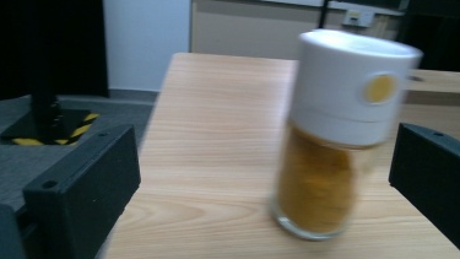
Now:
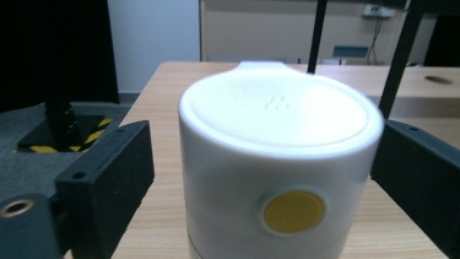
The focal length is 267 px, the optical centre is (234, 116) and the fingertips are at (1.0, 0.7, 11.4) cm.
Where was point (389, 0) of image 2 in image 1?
[389, 3]
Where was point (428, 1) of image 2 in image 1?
[421, 4]
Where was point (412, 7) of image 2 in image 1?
[410, 8]
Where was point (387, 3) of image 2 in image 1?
[387, 5]
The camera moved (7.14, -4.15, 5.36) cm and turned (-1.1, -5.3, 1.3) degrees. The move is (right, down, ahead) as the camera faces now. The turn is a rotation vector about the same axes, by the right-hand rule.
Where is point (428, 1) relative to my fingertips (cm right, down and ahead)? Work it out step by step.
Same point in image 1: (421, 4)
Lens distortion: small
With the camera's turn undone = (421, 4) rotated by (1.1, 5.3, -1.3) degrees = (459, -16)
Parallax in x = 459 − 428 = 31 px
Pixels from centre = 459 − 234 = 225 px
Depth = (focal length × move right − pixels from centre × move ahead) ÷ parallax = (267 × 7.14 − 225 × 5.36) ÷ 31 = (1906.38 − 1206) ÷ 31 = 700.38 ÷ 31 = 22.6 cm
Right of the camera ≈ 16.6 cm
Down from the camera ≈ -9.8 cm
From the fingertips = (right, down, depth) − fingertips = (16.6, -9.8, 22.6) − (1.0, 0.7, 11.4) = (15.6, -10.5, 11.2) cm
Would the fingertips close on that exact spot? no
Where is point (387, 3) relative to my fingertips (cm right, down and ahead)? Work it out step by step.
Same point in image 1: (387, 5)
Lens distortion: small
With the camera's turn undone = (387, 5) rotated by (1.1, 5.3, -1.3) degrees = (420, -12)
Parallax in x = 420 − 387 = 33 px
Pixels from centre = 420 − 234 = 186 px
Depth = (focal length × move right − pixels from centre × move ahead) ÷ parallax = (267 × 7.14 − 186 × 5.36) ÷ 33 = (1906.38 − 996.96) ÷ 33 = 909.42 ÷ 33 = 27.6 cm
Right of the camera ≈ 15.9 cm
Down from the camera ≈ -11.9 cm
From the fingertips = (right, down, depth) − fingertips = (15.9, -11.9, 27.6) − (1.0, 0.7, 11.4) = (14.9, -12.6, 16.2) cm
Would the fingertips close on that exact spot? no
